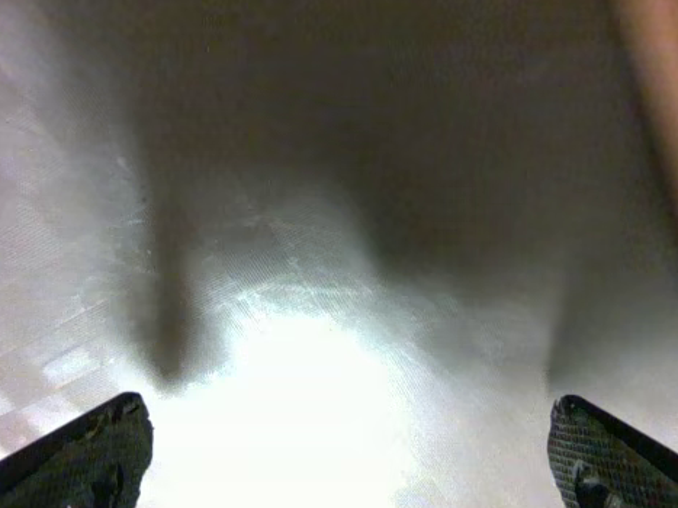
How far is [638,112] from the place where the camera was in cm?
7.9

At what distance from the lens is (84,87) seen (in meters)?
0.08

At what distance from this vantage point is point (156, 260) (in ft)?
0.30

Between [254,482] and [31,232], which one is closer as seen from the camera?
[31,232]

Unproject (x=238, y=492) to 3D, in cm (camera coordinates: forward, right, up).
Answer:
(11.8, -2.5, -6.0)

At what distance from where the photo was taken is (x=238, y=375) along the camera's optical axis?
10.3 cm

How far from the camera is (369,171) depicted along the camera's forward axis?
0.278ft

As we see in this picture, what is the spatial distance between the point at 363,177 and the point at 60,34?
0.06 m

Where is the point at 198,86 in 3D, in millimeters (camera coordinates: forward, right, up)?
(79, -24, 28)

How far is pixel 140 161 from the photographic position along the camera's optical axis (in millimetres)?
85

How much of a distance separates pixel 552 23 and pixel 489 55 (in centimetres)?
1.0

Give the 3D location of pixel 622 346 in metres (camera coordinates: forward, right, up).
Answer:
(0.097, 0.059, -0.019)

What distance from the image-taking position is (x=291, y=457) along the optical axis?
113 mm

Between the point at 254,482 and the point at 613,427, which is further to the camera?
the point at 254,482

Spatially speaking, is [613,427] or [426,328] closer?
[613,427]

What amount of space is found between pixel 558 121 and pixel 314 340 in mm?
62

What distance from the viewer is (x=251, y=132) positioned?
8.2 centimetres

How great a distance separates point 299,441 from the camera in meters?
0.11

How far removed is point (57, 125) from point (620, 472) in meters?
0.11

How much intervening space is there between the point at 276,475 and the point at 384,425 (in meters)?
0.03

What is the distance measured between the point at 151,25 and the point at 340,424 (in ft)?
0.29
